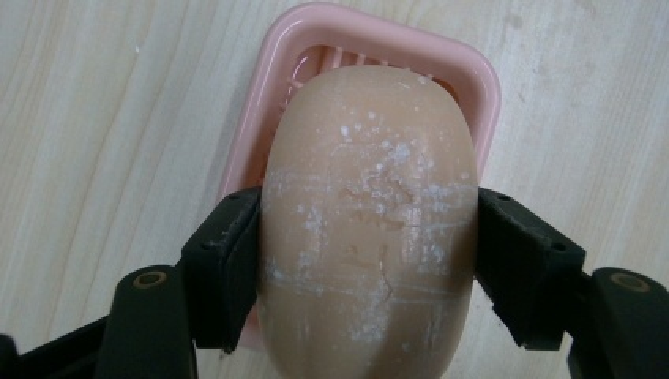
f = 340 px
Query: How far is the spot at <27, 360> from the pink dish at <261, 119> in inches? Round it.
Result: 4 inches
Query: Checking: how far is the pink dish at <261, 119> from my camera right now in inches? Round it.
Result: 5 inches
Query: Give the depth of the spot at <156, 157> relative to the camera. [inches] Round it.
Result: 6 inches
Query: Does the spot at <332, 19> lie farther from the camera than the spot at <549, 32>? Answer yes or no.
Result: no
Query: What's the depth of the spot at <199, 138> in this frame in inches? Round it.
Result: 6 inches
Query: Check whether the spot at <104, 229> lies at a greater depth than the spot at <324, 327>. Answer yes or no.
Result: yes
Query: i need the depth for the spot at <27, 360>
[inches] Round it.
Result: 2 inches
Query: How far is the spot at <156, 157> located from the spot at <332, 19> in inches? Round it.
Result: 4 inches
